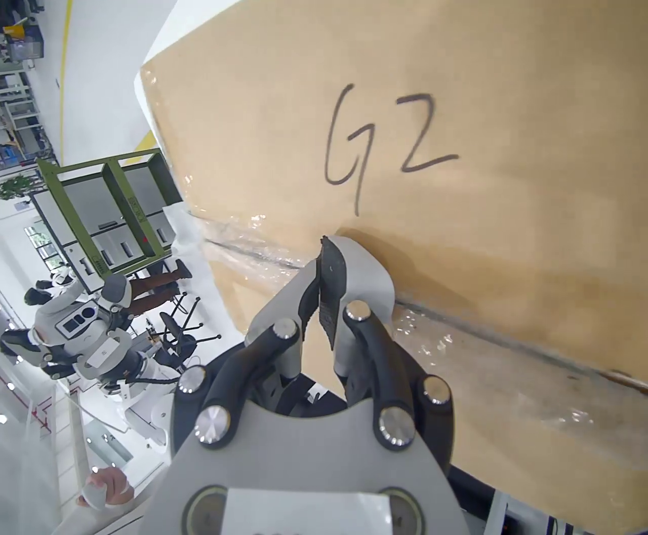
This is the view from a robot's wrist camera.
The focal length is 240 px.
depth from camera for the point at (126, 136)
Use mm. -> 1971 millimetres
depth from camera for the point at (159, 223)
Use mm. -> 1703 millimetres
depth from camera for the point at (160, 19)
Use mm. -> 1159 millimetres
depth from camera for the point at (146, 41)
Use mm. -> 1306 millimetres
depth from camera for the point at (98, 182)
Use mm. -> 1482 millimetres
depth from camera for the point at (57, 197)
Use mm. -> 1173 millimetres
